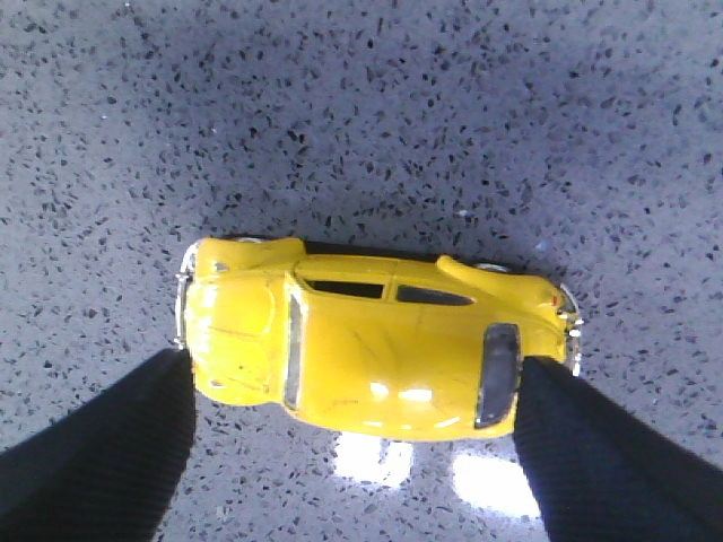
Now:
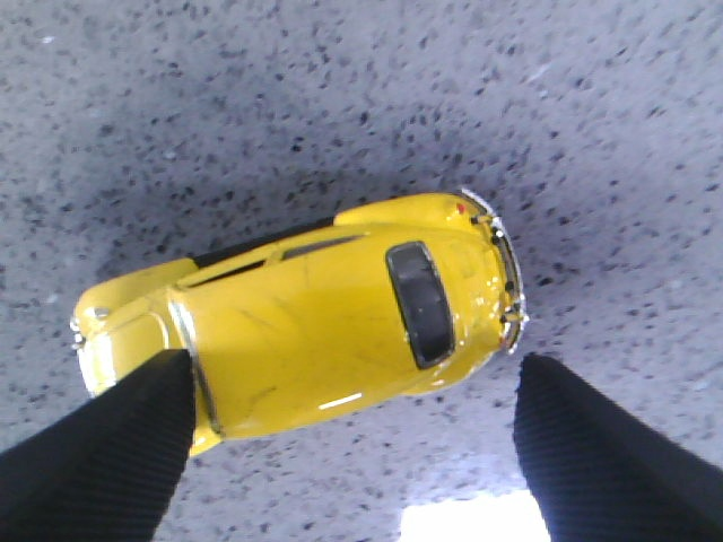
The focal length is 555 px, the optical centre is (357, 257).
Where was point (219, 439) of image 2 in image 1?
moved
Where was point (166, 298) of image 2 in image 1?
moved
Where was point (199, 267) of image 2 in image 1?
moved
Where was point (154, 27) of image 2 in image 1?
out of view
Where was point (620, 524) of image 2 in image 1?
on the gripper
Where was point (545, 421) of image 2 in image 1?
on the gripper
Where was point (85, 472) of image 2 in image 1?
on the gripper
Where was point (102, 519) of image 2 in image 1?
on the gripper
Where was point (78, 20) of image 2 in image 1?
out of view
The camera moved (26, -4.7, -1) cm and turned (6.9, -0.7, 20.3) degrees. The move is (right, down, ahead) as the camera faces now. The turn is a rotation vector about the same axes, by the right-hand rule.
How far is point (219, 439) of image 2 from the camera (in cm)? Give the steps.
Match in image 1: it moved, so can't triangulate
Depth by eye ≈ 11.6 cm
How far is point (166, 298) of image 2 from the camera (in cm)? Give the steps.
Match in image 1: it moved, so can't triangulate
Depth by eye ≈ 11.4 cm
